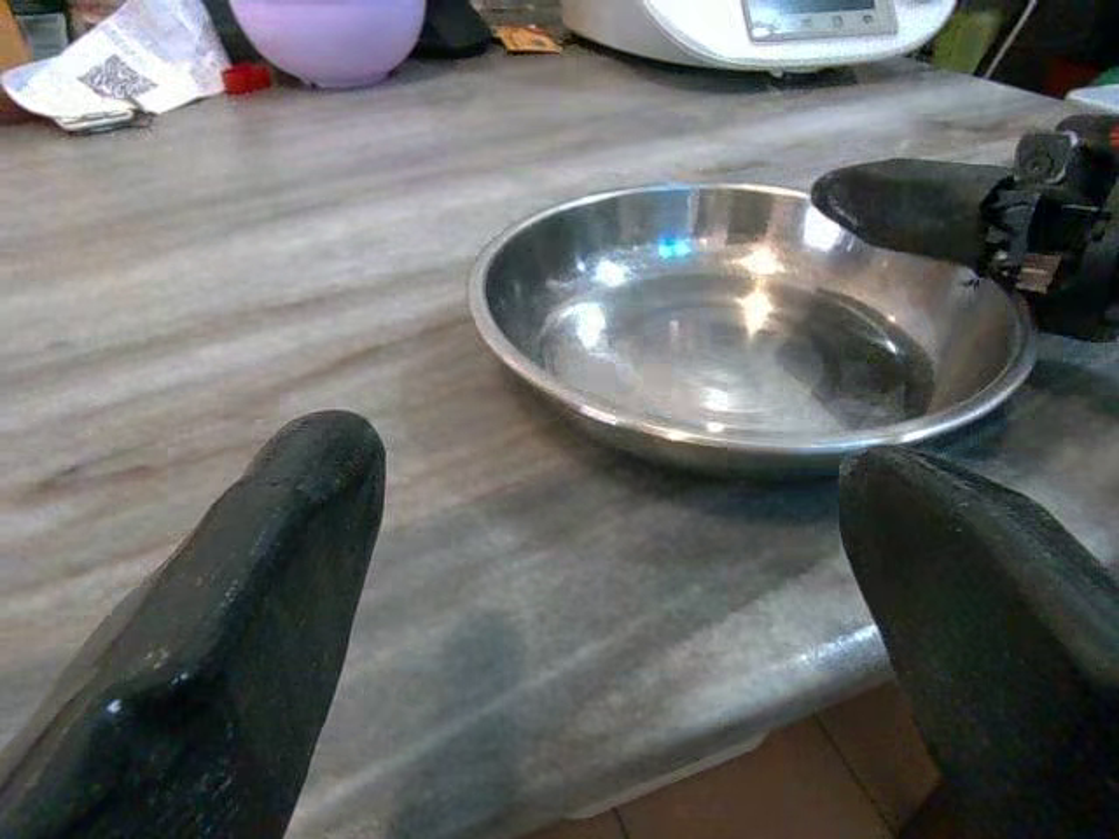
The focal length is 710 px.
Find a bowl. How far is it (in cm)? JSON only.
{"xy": [752, 322], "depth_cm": 24.5}
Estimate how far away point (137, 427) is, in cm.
20.4
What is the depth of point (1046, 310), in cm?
20.6
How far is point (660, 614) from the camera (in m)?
0.153
